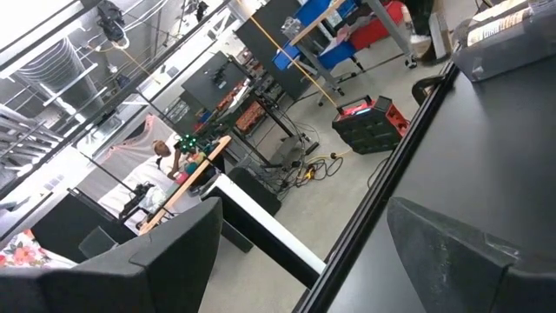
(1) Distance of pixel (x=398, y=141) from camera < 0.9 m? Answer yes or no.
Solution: No
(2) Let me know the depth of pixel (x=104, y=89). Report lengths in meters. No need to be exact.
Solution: 3.77 m
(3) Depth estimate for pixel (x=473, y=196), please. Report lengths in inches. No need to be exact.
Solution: 15 in
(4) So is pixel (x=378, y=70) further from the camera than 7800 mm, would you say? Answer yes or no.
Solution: No
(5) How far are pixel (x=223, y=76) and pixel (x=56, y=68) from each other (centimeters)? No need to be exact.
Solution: 204 cm
